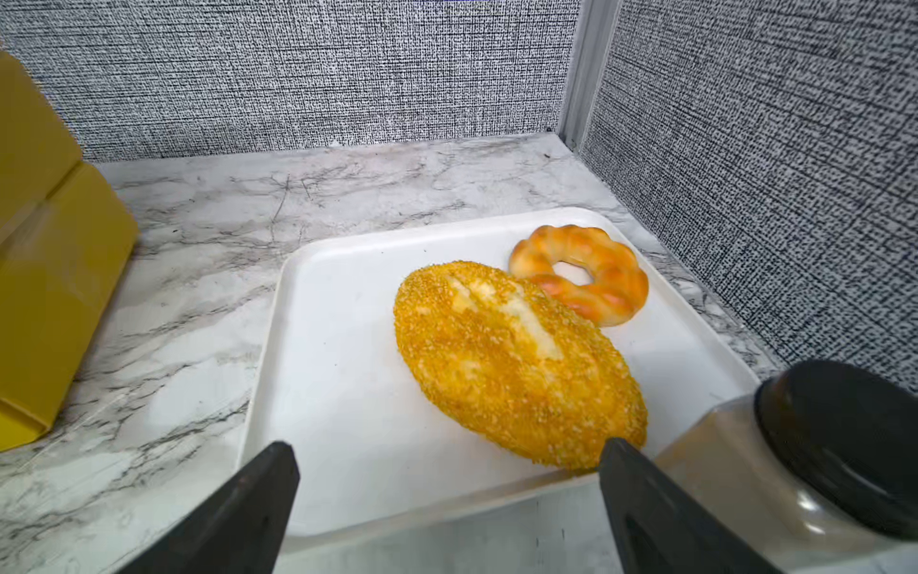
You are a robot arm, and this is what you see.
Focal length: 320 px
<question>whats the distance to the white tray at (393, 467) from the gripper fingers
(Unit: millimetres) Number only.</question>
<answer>103</answer>
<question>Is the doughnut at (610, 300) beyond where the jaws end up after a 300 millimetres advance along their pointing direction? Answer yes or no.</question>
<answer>no</answer>
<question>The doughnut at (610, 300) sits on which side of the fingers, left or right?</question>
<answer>right</answer>
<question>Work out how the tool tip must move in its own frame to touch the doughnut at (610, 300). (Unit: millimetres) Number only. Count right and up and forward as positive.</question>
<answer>[115, -27, 137]</answer>
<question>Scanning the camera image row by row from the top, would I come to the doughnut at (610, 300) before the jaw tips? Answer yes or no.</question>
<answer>yes</answer>
